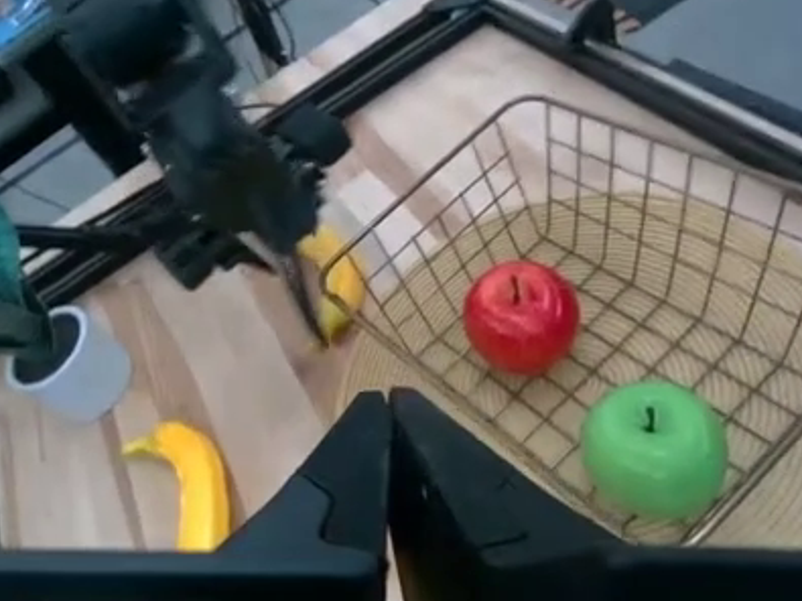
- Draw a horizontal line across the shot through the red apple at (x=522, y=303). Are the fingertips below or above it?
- below
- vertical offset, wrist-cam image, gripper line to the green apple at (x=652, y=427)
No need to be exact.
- down by 142 millimetres
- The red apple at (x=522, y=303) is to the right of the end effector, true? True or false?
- true
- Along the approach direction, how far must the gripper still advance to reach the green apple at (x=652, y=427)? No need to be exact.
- 234 millimetres
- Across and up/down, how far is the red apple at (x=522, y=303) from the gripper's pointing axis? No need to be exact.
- right by 129 millimetres and down by 104 millimetres
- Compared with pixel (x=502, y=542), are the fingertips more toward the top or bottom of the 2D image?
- top
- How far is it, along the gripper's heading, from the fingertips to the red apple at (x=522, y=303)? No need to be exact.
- 337 millimetres
